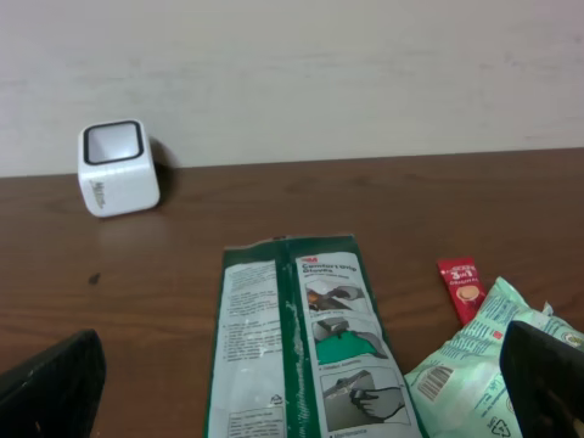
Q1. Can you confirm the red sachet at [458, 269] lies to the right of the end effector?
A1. yes

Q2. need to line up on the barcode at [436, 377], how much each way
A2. right by 9.2cm and down by 13.3cm

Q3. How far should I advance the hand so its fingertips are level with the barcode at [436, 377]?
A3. 12.1cm

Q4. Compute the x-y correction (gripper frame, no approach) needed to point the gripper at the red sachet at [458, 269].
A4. right by 14.7cm and down by 12.2cm

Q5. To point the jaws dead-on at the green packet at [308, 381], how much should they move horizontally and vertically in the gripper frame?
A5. right by 0.8cm and down by 13.4cm

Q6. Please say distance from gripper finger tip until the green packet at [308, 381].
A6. 17.9cm

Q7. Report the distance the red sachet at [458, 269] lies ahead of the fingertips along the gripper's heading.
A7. 23.7cm

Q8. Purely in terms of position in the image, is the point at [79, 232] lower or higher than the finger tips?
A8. higher

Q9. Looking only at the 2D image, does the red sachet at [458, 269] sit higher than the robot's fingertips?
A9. yes

